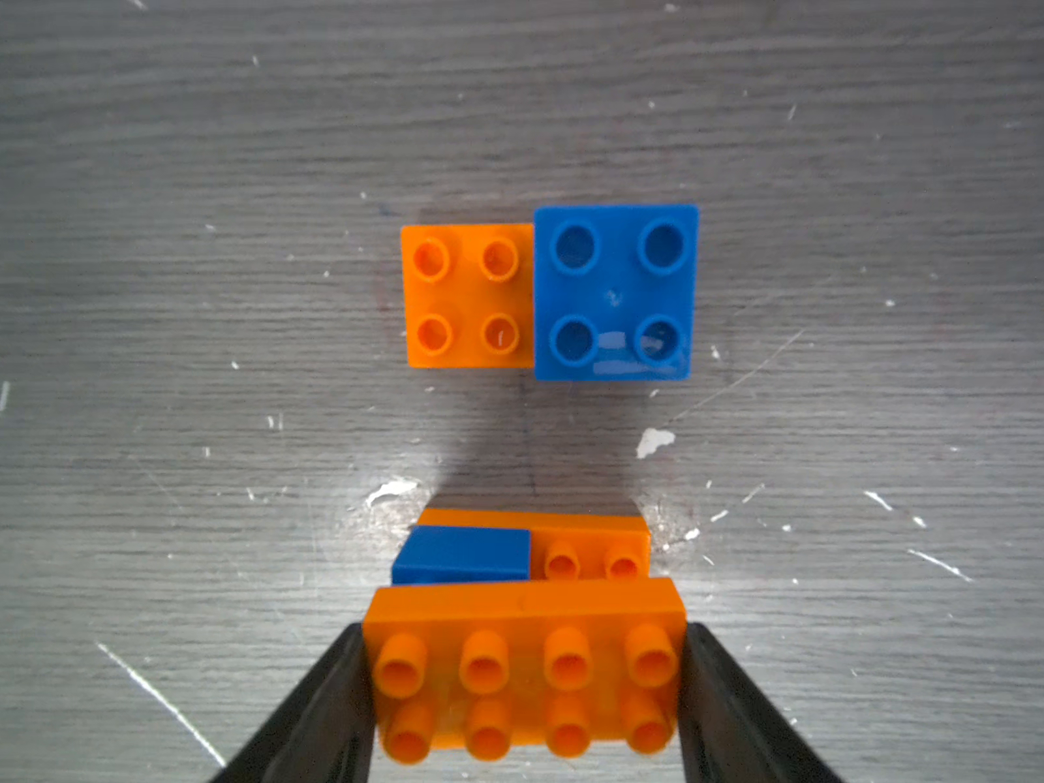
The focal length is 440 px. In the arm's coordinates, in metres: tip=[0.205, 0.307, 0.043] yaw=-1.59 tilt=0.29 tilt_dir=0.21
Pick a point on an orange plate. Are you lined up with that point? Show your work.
Orange plate: pixel (468, 265)
Where the gripper would land: (540, 643)
Error right in the image ≈ -0.018 m
Error up in the image ≈ 0.077 m
Image right, in the arm's axes = (cos(yaw), sin(yaw)) = (cos(-1.59), sin(-1.59)) = (-0.019, -1.000)
Image up, in the arm's axes = (-sin(yaw), cos(yaw)) = (1.000, -0.019)
Move = error right · image right + error up · image up = -0.018 · (-0.019, -1.000) + 0.077 · (1.000, -0.019) = (0.077, 0.017) m
New position = tip + move = (0.205, 0.307) + (0.077, 0.017) = (0.282, 0.324) m
Distance to move = √(0.077² + 0.017²) = 0.079 m
Lined up (within 0.02 m)? 0.079 ≥ 0.02, so no
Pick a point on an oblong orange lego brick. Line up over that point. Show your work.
Oblong orange lego brick: pixel (581, 545)
Where the gripper would land: (540, 643)
Error right in the image ≈ 0.009 m
Error up in the image ≈ 0.011 m
Image right, in the arm's axes = (cos(yaw), sin(yaw)) = (cos(-1.59), sin(-1.59)) = (-0.019, -1.000)
Image up, in the arm's axes = (-sin(yaw), cos(yaw)) = (1.000, -0.019)
Move = error right · image right + error up · image up = 0.009 · (-0.019, -1.000) + 0.011 · (1.000, -0.019) = (0.011, -0.009) m
New position = tip + move = (0.205, 0.307) + (0.011, -0.009) = (0.216, 0.298) m
Distance to move = √(0.011² + (-0.009)²) = 0.014 m
Lined up already (within 0.02 m)? 0.014 < 0.02, so yes
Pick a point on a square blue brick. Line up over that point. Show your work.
Square blue brick: pixel (616, 256)
Where the gripper would land: (540, 643)
Error right in the image ≈ 0.014 m
Error up in the image ≈ 0.076 m
Image right, in the arm's axes = (cos(yaw), sin(yaw)) = (cos(-1.59), sin(-1.59)) = (-0.019, -1.000)
Image up, in the arm's axes = (-sin(yaw), cos(yaw)) = (1.000, -0.019)
Move = error right · image right + error up · image up = 0.014 · (-0.019, -1.000) + 0.076 · (1.000, -0.019) = (0.076, -0.015) m
New position = tip + move = (0.205, 0.307) + (0.076, -0.015) = (0.281, 0.292) m
Distance to move = √(0.076² + (-0.015)²) = 0.077 m
Lined up already (within 0.02 m)? 0.077 ≥ 0.02, so no
